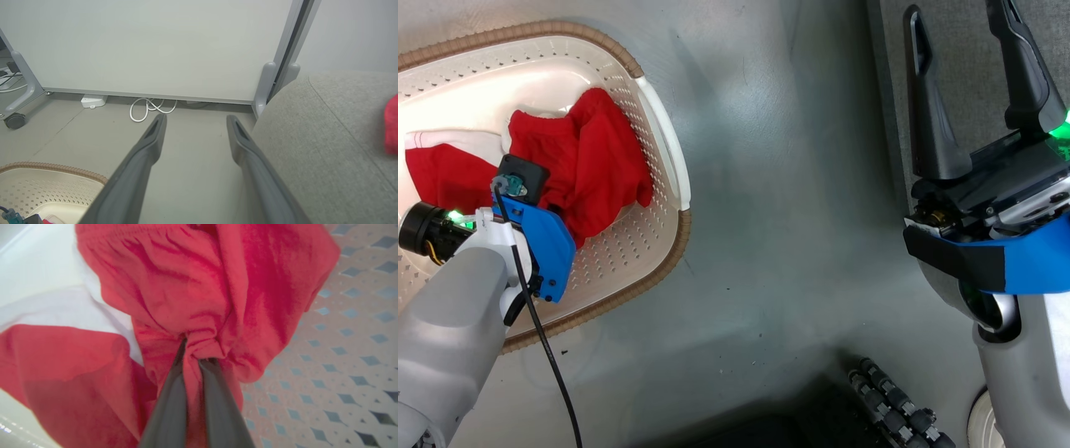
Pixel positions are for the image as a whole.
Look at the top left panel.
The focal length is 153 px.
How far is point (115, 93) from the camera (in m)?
0.634
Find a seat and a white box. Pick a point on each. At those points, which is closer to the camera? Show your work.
Seat: at (311, 140), depth: about 16.0 cm
White box: at (93, 100), depth: about 66.4 cm
Comparison: 16.0 < 66.4
Closer to the camera: seat
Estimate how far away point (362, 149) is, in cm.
12.1
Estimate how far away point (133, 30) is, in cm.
47.0
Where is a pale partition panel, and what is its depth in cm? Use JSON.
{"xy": [155, 47], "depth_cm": 49.9}
